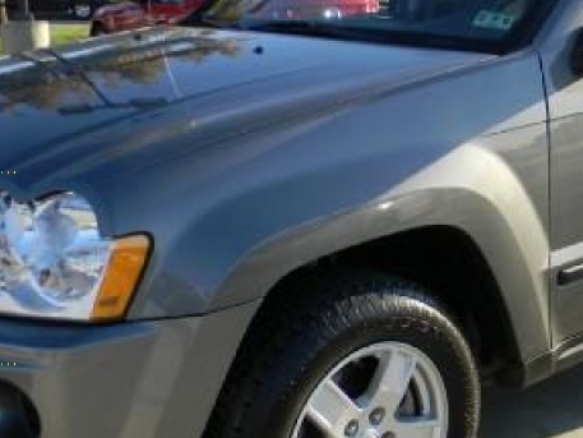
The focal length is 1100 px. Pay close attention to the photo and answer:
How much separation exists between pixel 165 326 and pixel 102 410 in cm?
21

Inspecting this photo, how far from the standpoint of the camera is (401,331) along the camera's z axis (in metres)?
2.63

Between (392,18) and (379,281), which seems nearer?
(379,281)

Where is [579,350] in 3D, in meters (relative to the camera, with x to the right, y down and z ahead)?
(0.84, 0.38, 3.16)

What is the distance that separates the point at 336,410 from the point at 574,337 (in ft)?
2.84

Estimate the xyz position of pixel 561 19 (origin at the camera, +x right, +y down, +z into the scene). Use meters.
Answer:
(0.75, -0.55, 3.00)

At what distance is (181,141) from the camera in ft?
8.10

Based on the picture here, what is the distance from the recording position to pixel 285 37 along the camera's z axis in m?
3.50

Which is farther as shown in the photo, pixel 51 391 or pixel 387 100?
pixel 387 100

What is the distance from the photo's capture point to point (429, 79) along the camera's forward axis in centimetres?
279

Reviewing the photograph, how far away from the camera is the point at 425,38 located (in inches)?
126

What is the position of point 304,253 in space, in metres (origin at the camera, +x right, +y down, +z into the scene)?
(0.03, 0.08, 2.46)

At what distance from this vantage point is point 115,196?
2312mm

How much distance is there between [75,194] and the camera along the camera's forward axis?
2.34 metres

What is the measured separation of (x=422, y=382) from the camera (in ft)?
9.15

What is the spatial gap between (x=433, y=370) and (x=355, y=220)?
49 cm

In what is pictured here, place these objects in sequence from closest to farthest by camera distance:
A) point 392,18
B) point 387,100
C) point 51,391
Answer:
point 51,391 < point 387,100 < point 392,18

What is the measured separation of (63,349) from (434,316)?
0.90 metres

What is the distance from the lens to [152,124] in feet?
8.46

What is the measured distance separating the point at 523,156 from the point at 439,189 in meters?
0.33

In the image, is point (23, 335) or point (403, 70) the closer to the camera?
point (23, 335)

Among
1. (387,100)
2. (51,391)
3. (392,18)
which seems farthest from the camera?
(392,18)

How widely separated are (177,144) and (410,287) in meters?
0.67
